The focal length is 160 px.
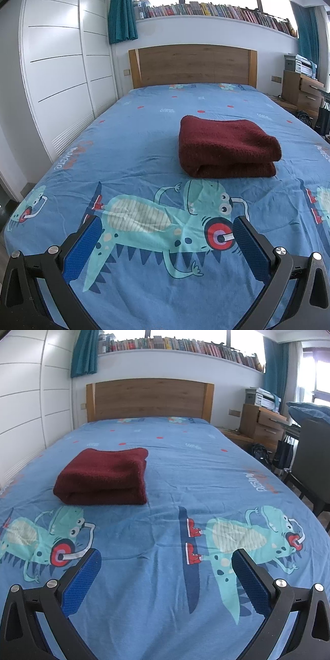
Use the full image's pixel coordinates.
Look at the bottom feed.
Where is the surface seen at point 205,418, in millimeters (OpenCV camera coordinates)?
(483, -928, 1692)

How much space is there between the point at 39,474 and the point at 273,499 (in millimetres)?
866

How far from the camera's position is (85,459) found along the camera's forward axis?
0.393 metres

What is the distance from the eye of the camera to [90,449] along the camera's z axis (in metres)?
0.465

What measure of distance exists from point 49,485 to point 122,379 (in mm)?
1657

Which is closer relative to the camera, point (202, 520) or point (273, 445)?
point (202, 520)

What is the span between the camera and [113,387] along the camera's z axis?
1.463 m

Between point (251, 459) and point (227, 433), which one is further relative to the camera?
point (227, 433)

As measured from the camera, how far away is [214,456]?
0.670m

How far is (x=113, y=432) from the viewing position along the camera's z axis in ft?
3.323

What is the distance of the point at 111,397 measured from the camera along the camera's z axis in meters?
1.527

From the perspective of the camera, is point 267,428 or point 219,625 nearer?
point 219,625

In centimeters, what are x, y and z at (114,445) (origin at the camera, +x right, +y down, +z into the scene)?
(-25.9, -25.7, 74.4)

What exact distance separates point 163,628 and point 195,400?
6.424ft

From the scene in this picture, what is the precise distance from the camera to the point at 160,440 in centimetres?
82.3

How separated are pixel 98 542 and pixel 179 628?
204 millimetres

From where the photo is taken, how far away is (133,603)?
176 mm
